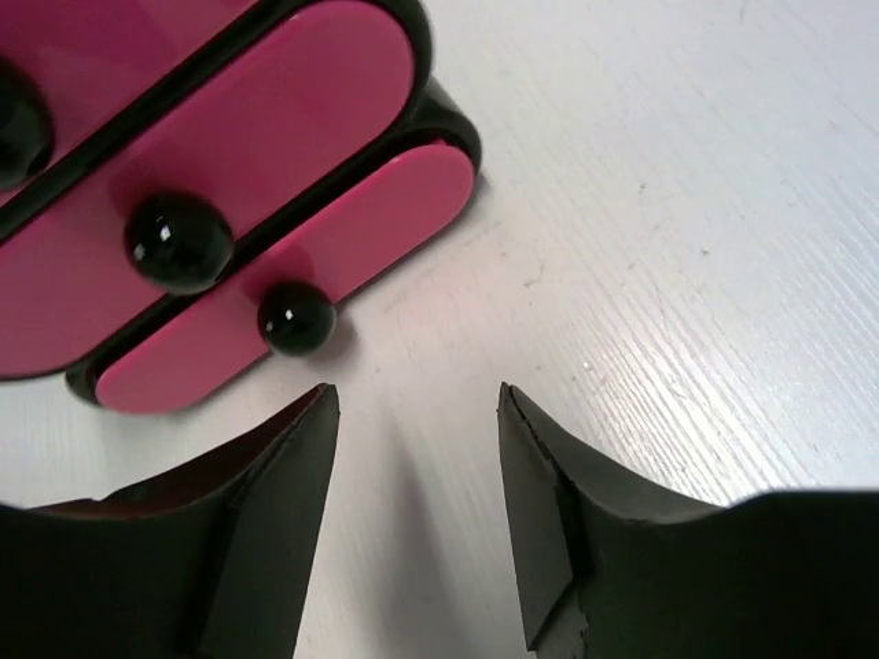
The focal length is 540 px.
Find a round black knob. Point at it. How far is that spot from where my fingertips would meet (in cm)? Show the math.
Where the fingertips would meet: pixel (417, 397), depth ≈ 14.9 cm
Round black knob: pixel (179, 236), depth ≈ 15.2 cm
Forward = object depth - fingertip depth = 15.2 - 14.9 = 0.3 cm
Right of the fingertips ≈ -6.8 cm
Down from the fingertips ≈ -4.5 cm
Straight-line distance = √(forward² + right² + down²) = √(0.3² + (-6.8)² + (-4.5)²) = 8.2 cm
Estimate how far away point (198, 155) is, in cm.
15.4
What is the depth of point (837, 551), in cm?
3.1
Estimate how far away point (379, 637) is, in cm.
19.9
